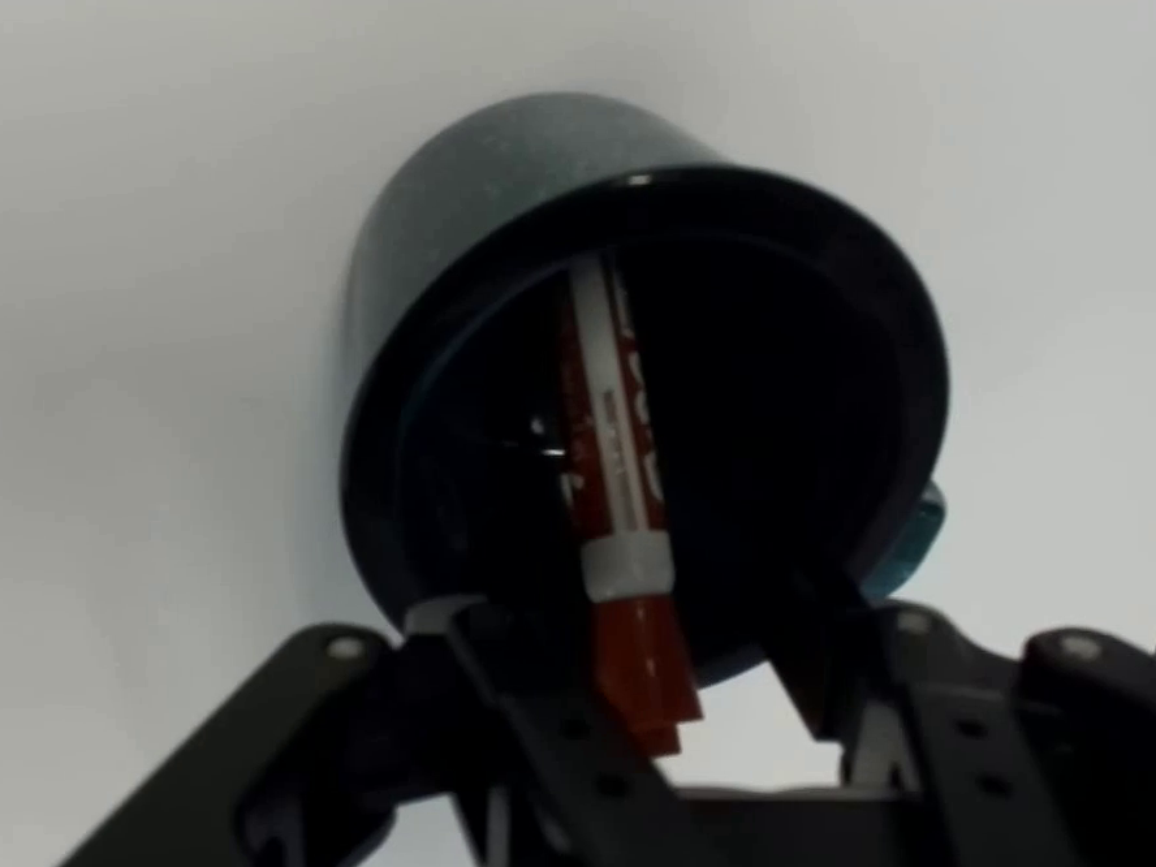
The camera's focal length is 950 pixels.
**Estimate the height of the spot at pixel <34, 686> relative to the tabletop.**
0.0 centimeters

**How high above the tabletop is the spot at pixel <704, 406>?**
4.5 centimeters

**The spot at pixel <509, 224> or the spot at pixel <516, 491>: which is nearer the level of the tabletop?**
the spot at pixel <516, 491>

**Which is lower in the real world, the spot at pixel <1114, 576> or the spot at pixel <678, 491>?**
the spot at pixel <1114, 576>

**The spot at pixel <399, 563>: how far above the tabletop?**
8.7 centimeters

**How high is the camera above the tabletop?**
22.0 centimeters

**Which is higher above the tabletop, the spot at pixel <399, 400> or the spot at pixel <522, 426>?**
the spot at pixel <399, 400>

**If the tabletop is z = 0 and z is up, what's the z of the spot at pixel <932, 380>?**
8.7 centimeters

